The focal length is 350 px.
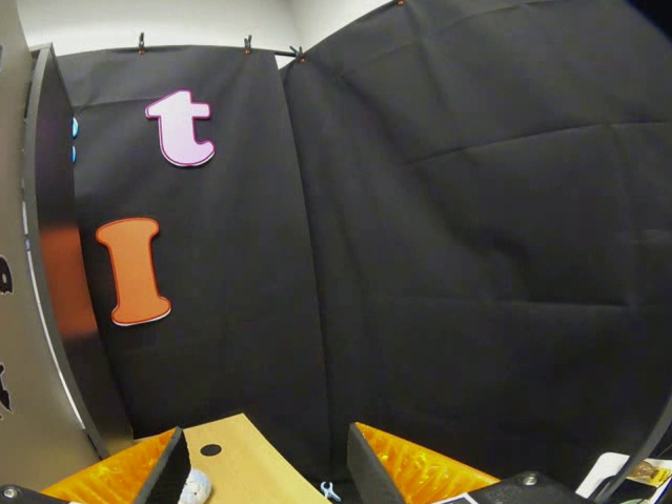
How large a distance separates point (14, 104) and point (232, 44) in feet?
3.461

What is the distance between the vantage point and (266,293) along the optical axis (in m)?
1.016

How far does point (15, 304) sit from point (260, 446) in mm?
716

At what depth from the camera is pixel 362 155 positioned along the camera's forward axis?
3.048 feet

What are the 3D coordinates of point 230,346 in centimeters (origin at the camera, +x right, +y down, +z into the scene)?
(-31.1, 32.5, 94.1)

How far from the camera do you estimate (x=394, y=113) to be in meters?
0.817

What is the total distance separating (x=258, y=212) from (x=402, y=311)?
54.3 cm

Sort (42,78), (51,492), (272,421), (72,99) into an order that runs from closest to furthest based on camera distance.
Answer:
(51,492)
(42,78)
(72,99)
(272,421)

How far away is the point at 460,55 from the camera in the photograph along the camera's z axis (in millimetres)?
631

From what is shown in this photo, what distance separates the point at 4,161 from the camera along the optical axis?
22.6 cm

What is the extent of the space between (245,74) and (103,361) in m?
1.118

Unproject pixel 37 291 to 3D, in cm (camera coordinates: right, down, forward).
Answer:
(-35.7, 4.8, 28.6)

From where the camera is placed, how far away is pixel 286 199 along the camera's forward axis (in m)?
1.070

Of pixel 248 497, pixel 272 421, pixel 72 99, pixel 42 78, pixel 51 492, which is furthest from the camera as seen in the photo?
pixel 272 421

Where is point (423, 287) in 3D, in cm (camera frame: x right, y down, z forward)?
(21.7, 9.5, 80.6)

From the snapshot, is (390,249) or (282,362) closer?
(390,249)

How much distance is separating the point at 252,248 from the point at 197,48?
2.823 ft

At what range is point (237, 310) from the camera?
96.0 centimetres

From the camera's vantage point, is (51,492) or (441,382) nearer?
(51,492)

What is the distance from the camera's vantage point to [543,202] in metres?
0.561

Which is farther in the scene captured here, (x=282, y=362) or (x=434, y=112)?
(x=282, y=362)

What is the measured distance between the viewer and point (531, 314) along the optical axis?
1.947 feet

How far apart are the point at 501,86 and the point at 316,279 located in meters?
0.865
